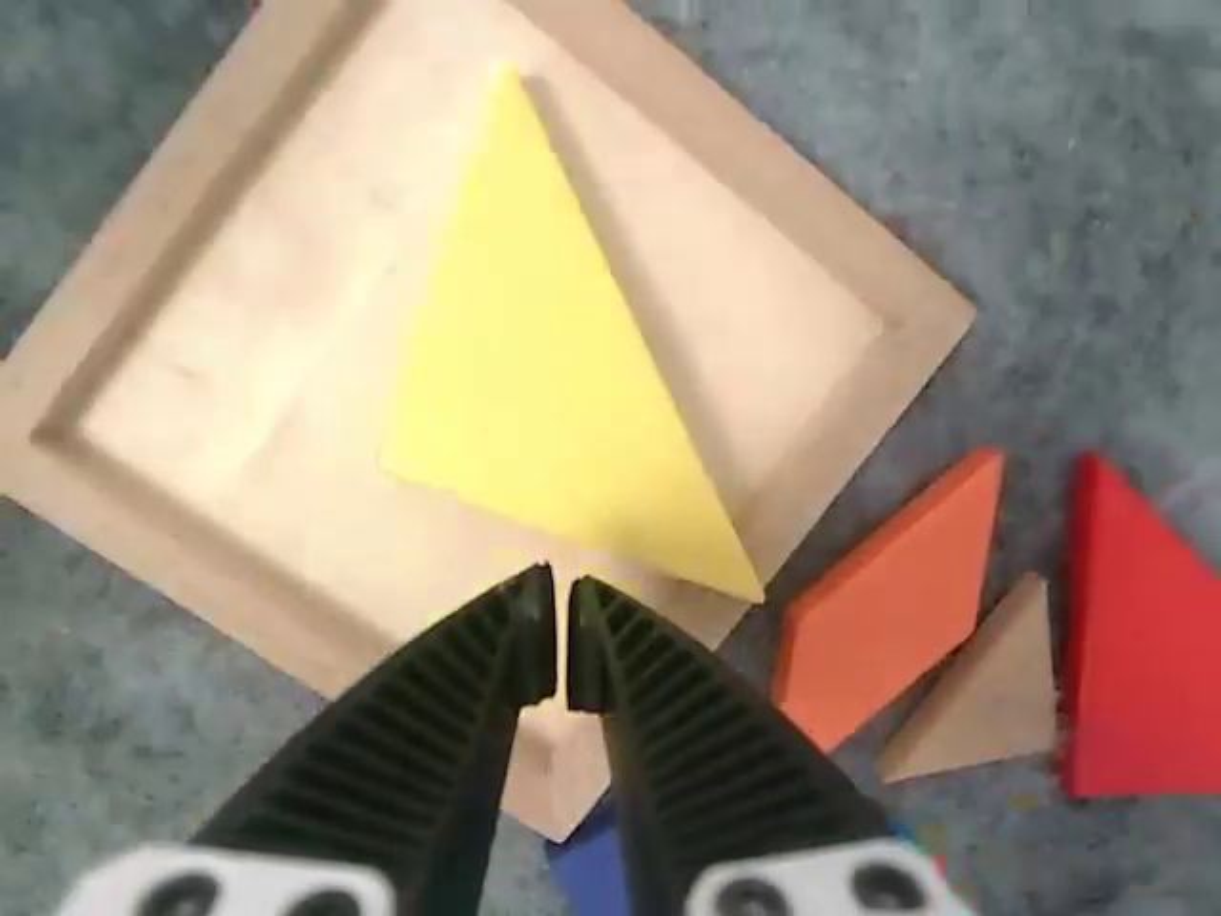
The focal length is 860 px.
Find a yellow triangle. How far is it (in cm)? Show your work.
Pixel: (537, 411)
Opposite edges: (384, 454), (639, 333)
Size in pixels = √((639 − 384)² + (454 − 333)²) = 282 px
True size ≈ 4.6 cm
Distance = focal length × true size ÷ size in pixels = 860 × 4.6 ÷ 282 = 14.0 cm
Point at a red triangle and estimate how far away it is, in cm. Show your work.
Pixel: (1141, 668)
Opposite edges: (1141, 497), (1141, 792)
Size in pixels = 792 − 497 = 295 px
True size ≈ 5.9 cm
Distance = focal length × true size ÷ size in pixels = 860 × 5.9 ÷ 295 = 17.2 cm
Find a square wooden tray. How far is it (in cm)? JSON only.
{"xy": [197, 386], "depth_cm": 14.2}
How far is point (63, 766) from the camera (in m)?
0.151
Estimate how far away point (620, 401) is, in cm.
14.3
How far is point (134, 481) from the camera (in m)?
0.141
